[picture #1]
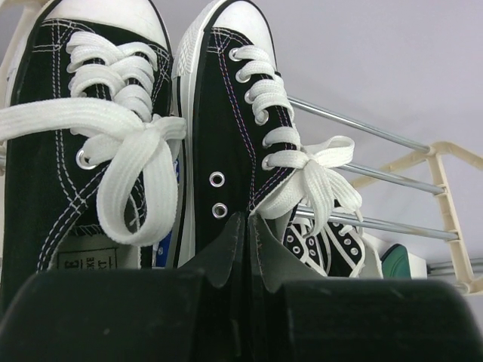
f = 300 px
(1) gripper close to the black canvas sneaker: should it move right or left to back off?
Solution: Right.
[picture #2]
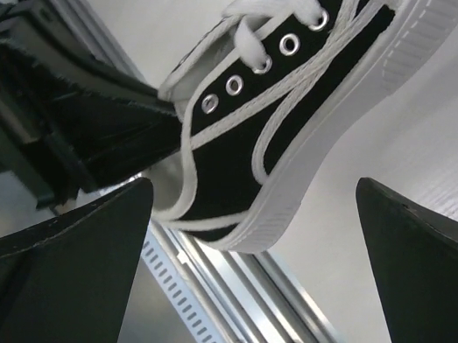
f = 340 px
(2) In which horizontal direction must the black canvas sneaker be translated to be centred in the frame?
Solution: Left.
